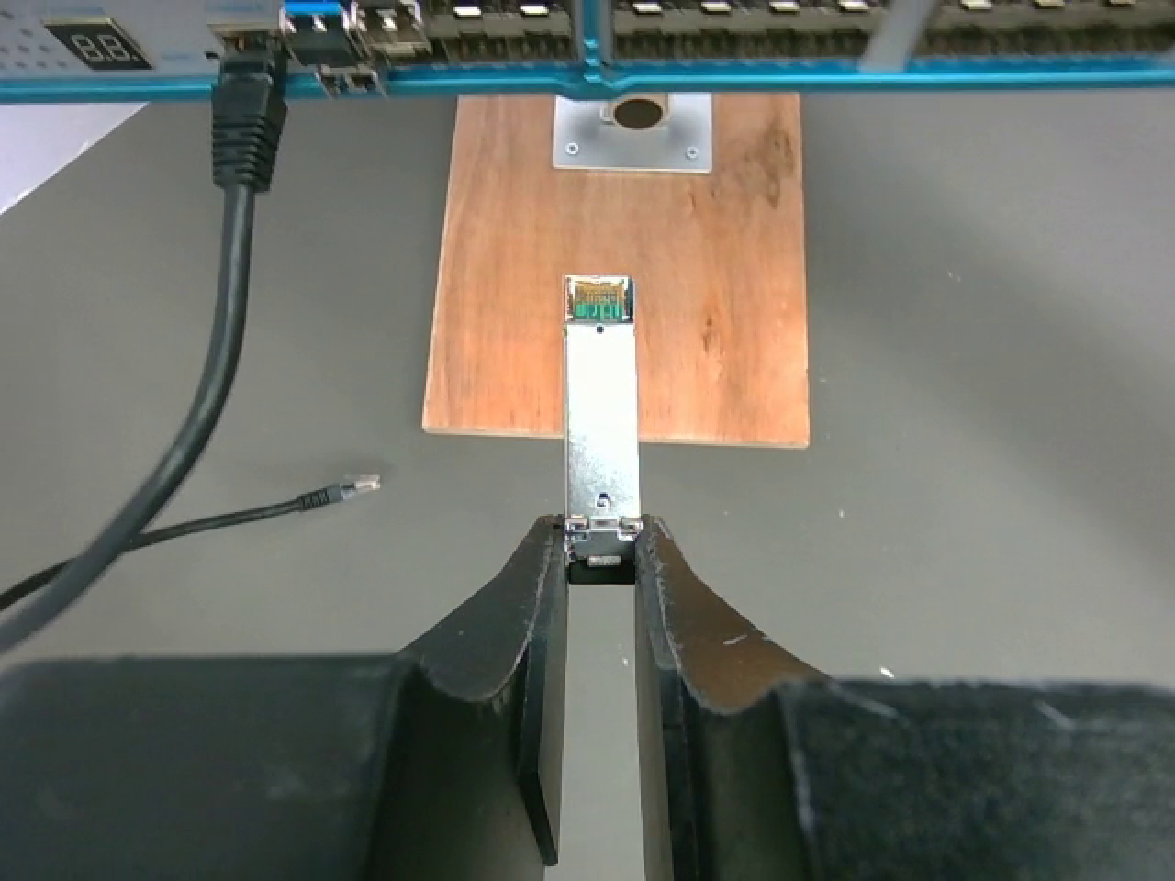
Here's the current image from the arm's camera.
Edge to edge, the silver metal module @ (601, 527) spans 1.3 centimeters.
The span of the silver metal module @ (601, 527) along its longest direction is 5.5 centimeters.
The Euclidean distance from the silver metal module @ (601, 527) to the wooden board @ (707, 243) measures 34.2 centimeters.
